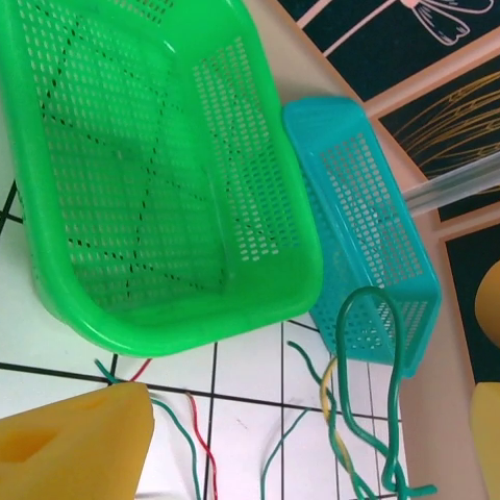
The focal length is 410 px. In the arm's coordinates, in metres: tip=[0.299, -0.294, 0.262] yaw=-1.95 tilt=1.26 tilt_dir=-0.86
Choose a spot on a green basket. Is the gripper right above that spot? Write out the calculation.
Green basket: pixel (172, 233)
Spot straight below the gripper: left of the picture
Offset right in the picture ≈ 0.111 m
Offset up in the picture ≈ 0.202 m
Picture right, in the arm's axes = (cos(yaw), sin(yaw)) = (cos(-1.95), sin(-1.95)) = (-0.370, -0.929)
Picture up, in the arm's axes = (-sin(yaw), cos(yaw)) = (0.929, -0.370)
Move = offset right · picture right + offset up · picture up = 0.111 · (-0.370, -0.929) + 0.202 · (0.929, -0.370) = (0.147, -0.178) m
Goal = tip + move = (0.299, -0.294) + (0.147, -0.178) = (0.446, -0.472) m
Distance to move = √(0.147² + (-0.178)²) = 0.231 m
Lined up (within 0.02 m)? 0.231 ≥ 0.02, so no
